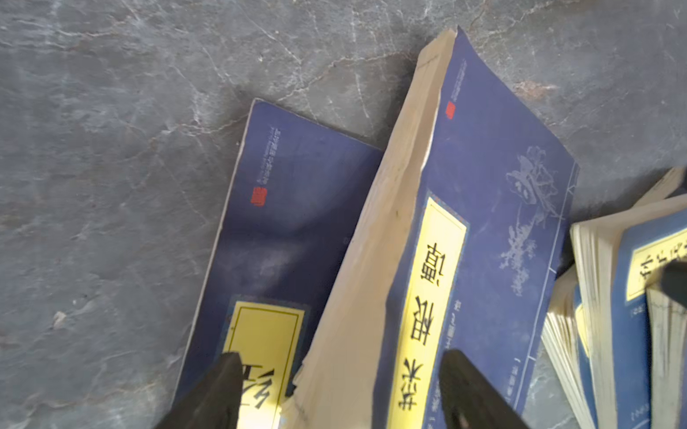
Q: distance the tilted navy book seen at x=494, y=216 and point x=379, y=199
(in m)
A: 0.067 metres.
Q: Measured from the camera, is point x=666, y=381 farther than the tilted navy book seen at x=494, y=216? Answer yes or no.
A: Yes.
Q: Pick the nearer of point x=5, y=407 and point x=609, y=39.
A: Point x=5, y=407.
Q: Tell me the distance from the camera to point x=379, y=199. (in m)
A: 0.131 metres.
Q: Can you see whether point x=220, y=376 or point x=44, y=180 is farther from the camera?
A: Point x=44, y=180.
Q: What is the depth value of point x=470, y=225? (in m)
A: 0.145 metres.
